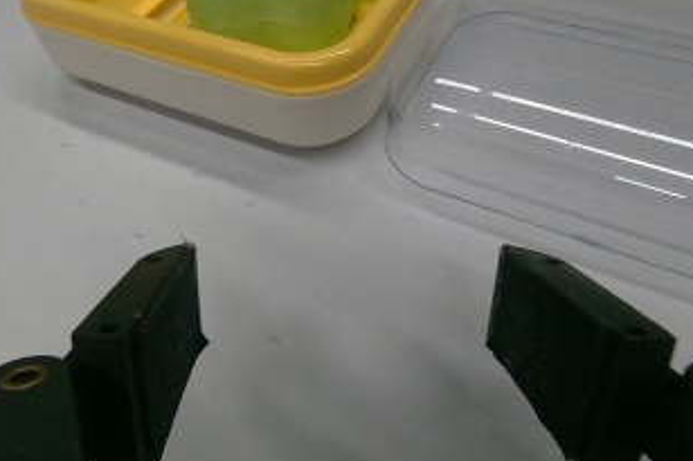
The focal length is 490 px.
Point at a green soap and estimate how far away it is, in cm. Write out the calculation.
Location: (282, 19)
Edges: (192, 21), (349, 21)
Size in the image = 349 − 192 = 157 px
Physical size ≈ 4.9 cm
Distance = focal length × physical size ÷ size in the image = 490 × 4.9 ÷ 157 = 15.3 cm
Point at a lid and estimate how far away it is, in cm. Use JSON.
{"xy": [590, 127], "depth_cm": 15.2}
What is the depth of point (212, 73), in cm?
13.8
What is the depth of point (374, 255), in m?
0.136
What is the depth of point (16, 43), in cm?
20.7
